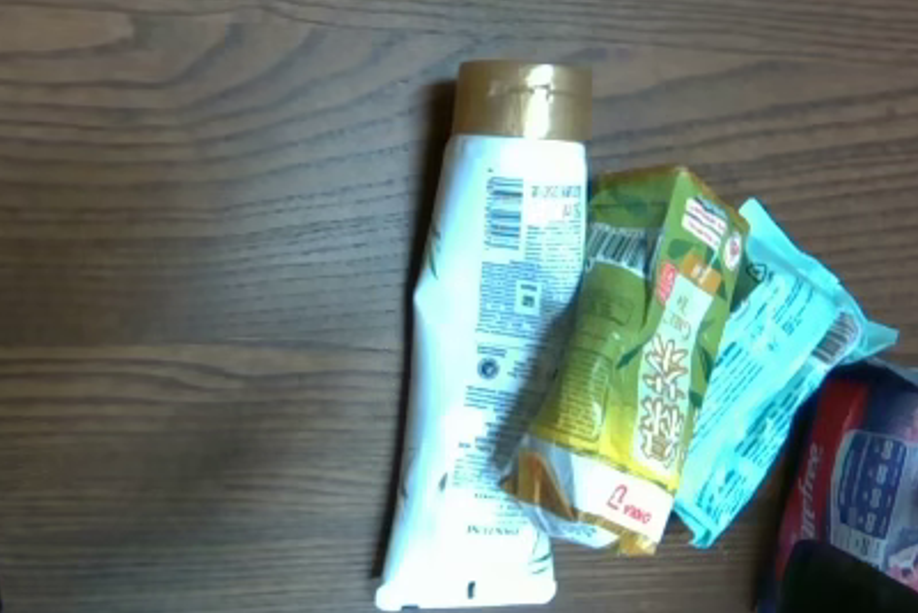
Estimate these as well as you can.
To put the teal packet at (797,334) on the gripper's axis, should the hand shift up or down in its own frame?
down
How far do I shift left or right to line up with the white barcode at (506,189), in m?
0.046 m to the right
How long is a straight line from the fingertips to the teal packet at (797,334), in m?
0.261 m
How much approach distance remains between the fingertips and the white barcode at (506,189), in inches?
7.1 in
